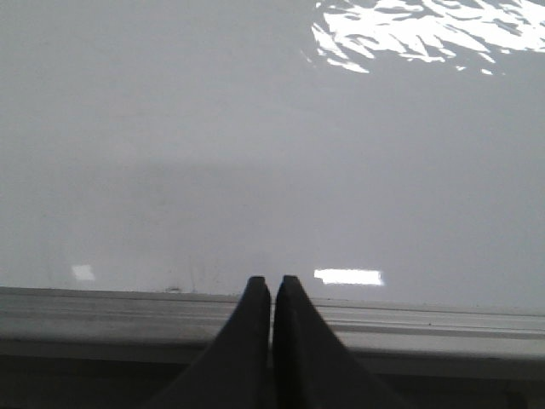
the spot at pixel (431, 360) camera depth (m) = 0.158
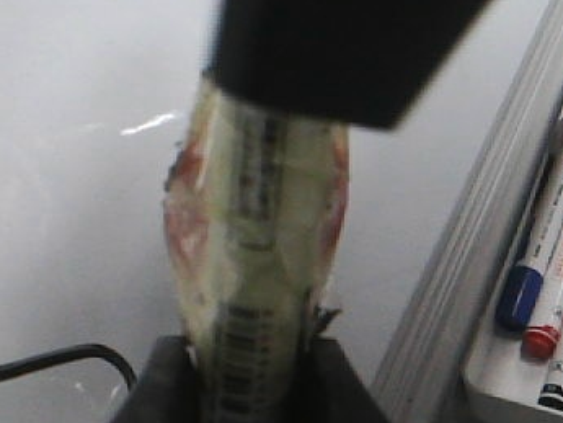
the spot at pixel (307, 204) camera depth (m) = 0.089
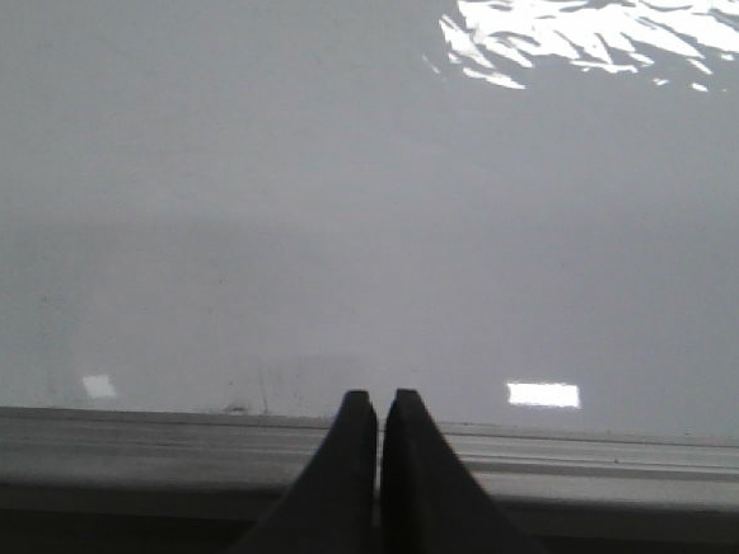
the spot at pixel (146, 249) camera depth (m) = 0.176
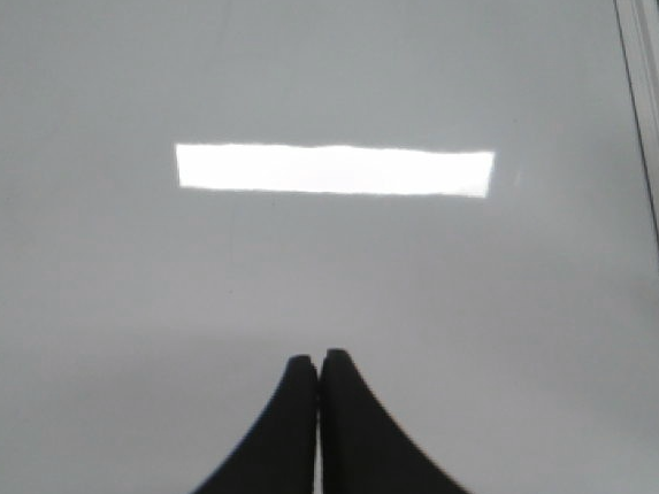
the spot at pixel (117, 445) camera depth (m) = 0.221
